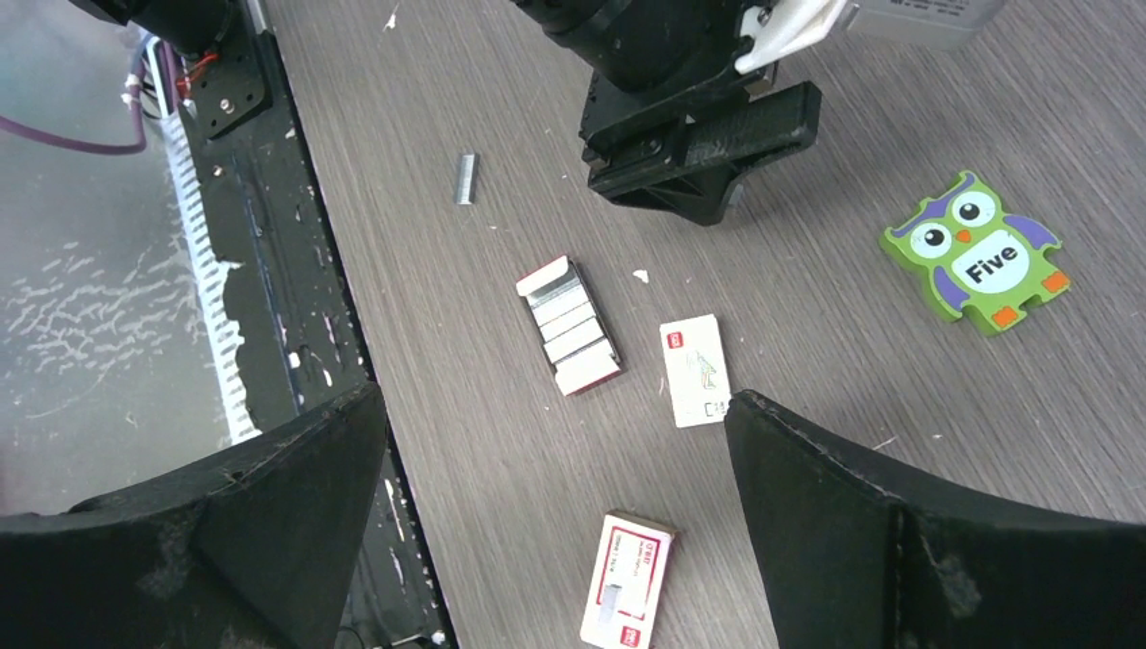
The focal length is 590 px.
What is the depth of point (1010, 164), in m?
0.285
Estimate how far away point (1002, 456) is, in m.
0.271
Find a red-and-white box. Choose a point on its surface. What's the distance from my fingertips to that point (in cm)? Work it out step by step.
Where the fingertips would meet: at (554, 403), depth: about 14.9 cm
Red-and-white box: at (634, 540), depth: about 30.8 cm
Forward = object depth - fingertip depth = 30.8 - 14.9 = 15.9 cm
Right of the fingertips: about 3.9 cm
Down from the fingertips: about 9.2 cm
Total distance = sqrt(forward^2 + right^2 + down^2) = sqrt(15.9^2 + 3.9^2 + 9.2^2) = 18.8 cm
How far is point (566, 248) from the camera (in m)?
0.361
